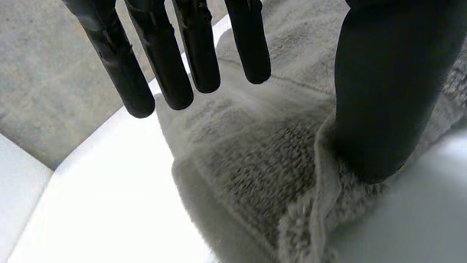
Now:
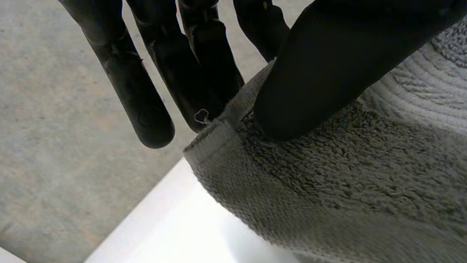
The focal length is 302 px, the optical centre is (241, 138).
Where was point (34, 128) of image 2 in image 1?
[24, 30]
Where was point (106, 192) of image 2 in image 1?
[89, 97]
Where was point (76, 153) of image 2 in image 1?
[63, 58]
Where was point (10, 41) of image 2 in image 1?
out of view
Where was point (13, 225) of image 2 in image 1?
[7, 115]
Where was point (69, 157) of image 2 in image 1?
[56, 61]
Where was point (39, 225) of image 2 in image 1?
[29, 119]
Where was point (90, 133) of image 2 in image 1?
[75, 42]
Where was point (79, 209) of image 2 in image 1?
[64, 109]
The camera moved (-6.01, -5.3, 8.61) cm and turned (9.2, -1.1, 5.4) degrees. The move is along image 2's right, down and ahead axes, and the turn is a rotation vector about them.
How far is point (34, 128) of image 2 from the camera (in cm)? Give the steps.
In image 1: (24, 30)
Lens distortion: small
With the camera's turn undone = (24, 30) rotated by (-9.2, 1.1, -5.4) degrees = (34, 102)
Shift in y = 102 - 128 = -26 px
Pixels from centre = 102 - 138 = -36 px
Depth = (focal length * move down - pixels from centre * move ahead) / shift = (302 * (-5.3) - (-36) * 8.61) / (-26) = (-1600.6 - (-309.96)) / (-26) = -1290.64 / (-26) = 49.6 cm
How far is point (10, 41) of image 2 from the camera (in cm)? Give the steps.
In image 1: out of view, so can't triangulate
Depth by eye ≈ 46.3 cm
